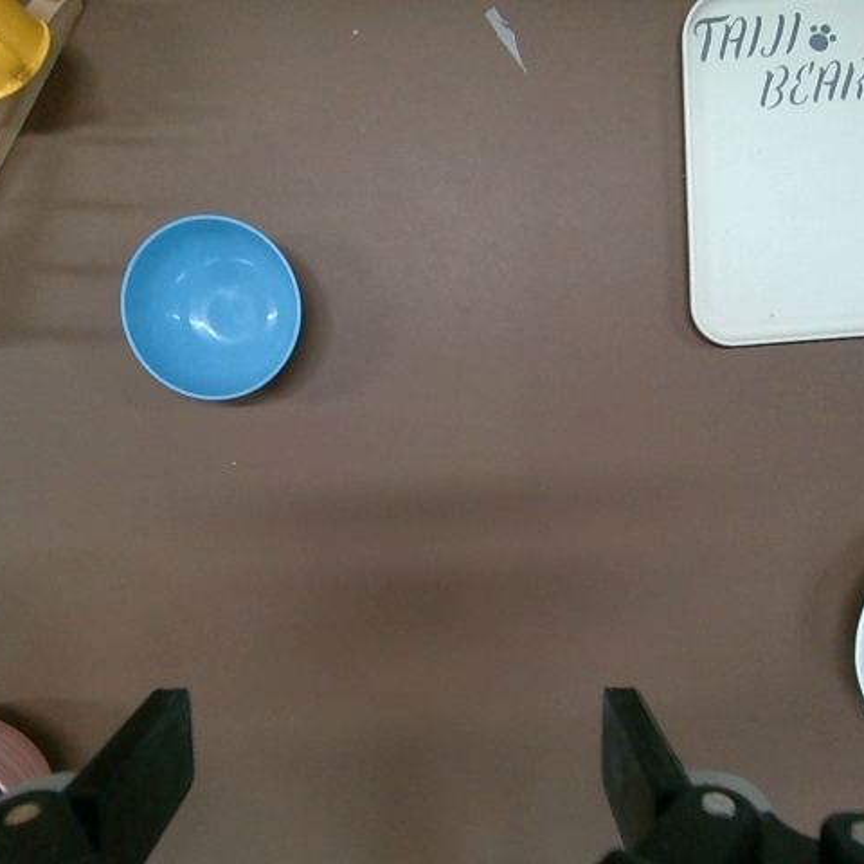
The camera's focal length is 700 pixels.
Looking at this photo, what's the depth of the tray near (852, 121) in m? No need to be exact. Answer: About 0.53 meters.
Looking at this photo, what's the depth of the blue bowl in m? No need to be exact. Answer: About 0.55 meters.
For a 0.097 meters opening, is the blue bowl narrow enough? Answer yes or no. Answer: no
